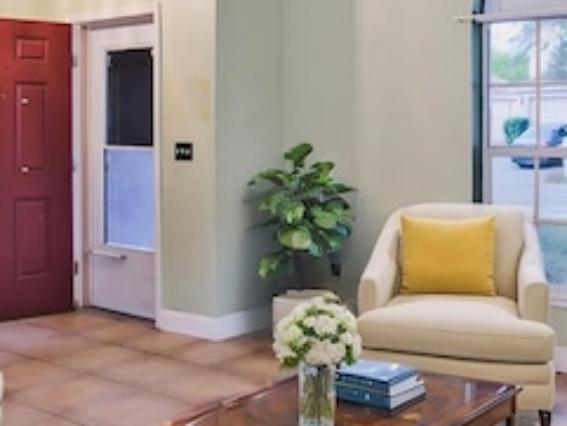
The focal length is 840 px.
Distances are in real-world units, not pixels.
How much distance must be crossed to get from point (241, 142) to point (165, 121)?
551mm

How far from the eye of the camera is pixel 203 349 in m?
5.24

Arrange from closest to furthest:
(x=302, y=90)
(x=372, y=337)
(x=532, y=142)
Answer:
(x=372, y=337) < (x=532, y=142) < (x=302, y=90)

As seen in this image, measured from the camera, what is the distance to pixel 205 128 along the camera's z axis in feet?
17.7

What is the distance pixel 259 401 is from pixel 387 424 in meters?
0.46

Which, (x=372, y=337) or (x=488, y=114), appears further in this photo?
(x=488, y=114)

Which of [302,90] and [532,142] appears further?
[302,90]

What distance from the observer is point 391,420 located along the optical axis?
2.63 metres

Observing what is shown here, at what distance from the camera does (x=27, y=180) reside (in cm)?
617

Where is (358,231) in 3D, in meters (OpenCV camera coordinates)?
(0.49, 0.11, 5.38)

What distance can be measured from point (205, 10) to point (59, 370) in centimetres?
224

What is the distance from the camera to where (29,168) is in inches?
243

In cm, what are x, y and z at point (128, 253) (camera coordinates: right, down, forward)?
(-105, 26, 620)

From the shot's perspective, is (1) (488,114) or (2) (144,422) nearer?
(2) (144,422)

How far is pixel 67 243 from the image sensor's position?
6385mm

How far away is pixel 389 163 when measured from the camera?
514 centimetres

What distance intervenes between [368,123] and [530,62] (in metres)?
1.14

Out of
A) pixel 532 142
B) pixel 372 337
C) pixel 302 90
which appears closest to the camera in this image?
pixel 372 337

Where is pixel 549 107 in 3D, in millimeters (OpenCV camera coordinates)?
(1473, -582, 4460)

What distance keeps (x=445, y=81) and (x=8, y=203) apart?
3.16m

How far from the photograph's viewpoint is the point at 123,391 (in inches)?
175

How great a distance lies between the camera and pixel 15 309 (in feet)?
20.3

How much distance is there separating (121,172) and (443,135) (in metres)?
2.54
